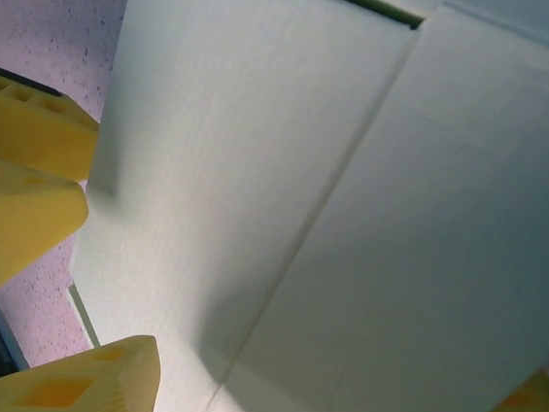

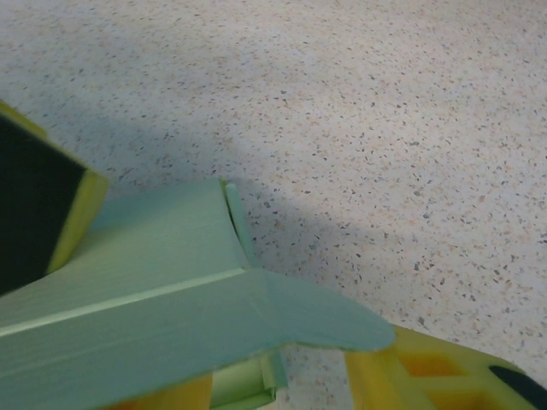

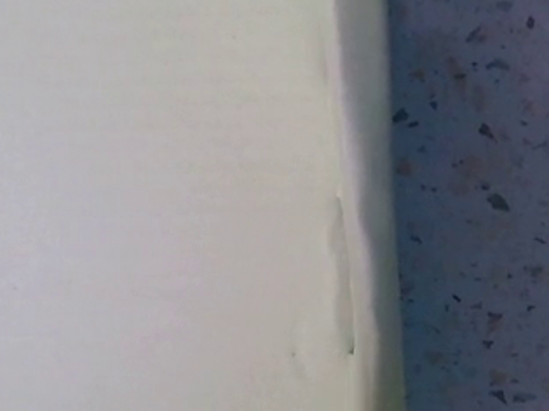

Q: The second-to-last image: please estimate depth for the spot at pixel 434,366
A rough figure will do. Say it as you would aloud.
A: Seven centimetres
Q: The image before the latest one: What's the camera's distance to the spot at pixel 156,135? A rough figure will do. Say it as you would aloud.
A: Twenty-four centimetres
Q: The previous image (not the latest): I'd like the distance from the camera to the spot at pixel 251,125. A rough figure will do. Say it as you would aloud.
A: Twenty-five centimetres
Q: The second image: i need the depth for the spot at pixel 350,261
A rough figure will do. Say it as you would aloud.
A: Twenty centimetres
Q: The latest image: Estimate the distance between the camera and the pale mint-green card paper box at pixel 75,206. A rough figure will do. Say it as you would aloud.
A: Twelve centimetres
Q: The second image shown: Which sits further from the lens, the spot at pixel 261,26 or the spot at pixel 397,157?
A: The spot at pixel 261,26
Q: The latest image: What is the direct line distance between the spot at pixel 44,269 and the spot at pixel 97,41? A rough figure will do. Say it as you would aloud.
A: Four centimetres
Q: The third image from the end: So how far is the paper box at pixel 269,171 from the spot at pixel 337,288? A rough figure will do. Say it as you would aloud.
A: Three centimetres
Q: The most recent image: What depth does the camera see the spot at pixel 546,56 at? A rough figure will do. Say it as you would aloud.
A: Ten centimetres
